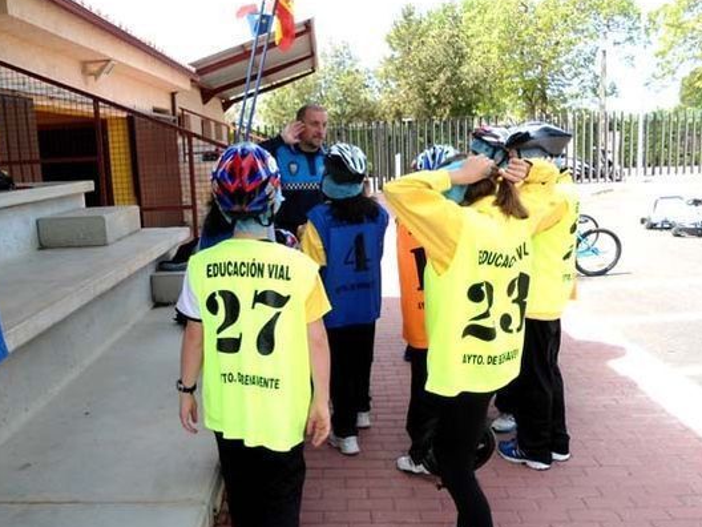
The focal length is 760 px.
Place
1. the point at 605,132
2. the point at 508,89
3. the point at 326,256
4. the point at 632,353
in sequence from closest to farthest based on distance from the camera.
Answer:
the point at 326,256, the point at 632,353, the point at 605,132, the point at 508,89

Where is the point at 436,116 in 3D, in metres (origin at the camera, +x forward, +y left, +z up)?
(32.39, -3.52, 6.07)

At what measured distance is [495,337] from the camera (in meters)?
3.04

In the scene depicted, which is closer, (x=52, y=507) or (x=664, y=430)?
(x=52, y=507)

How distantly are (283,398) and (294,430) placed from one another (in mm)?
126

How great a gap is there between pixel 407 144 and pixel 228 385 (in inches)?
885

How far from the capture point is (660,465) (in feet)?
14.6

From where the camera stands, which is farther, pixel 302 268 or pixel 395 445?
pixel 395 445

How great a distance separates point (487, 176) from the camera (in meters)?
3.13

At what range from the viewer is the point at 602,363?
651 cm

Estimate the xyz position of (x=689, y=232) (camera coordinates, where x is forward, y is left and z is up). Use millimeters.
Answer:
(13613, -5797, 522)

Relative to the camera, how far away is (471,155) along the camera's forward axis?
3.27 m

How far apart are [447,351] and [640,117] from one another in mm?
25991

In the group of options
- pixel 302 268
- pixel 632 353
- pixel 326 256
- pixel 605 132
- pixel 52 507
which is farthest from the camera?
pixel 605 132

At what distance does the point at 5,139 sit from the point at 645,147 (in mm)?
23606

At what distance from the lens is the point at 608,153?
26.4 m

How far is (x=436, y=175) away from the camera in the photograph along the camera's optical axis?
2.98 m

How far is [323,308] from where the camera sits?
278 centimetres

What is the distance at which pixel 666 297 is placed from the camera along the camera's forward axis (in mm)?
9133

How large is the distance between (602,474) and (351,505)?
1459 mm

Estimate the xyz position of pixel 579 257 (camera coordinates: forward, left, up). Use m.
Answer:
(10.52, -3.05, 0.07)

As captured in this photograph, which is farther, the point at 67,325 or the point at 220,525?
the point at 67,325

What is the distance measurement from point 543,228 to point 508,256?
1.03 metres
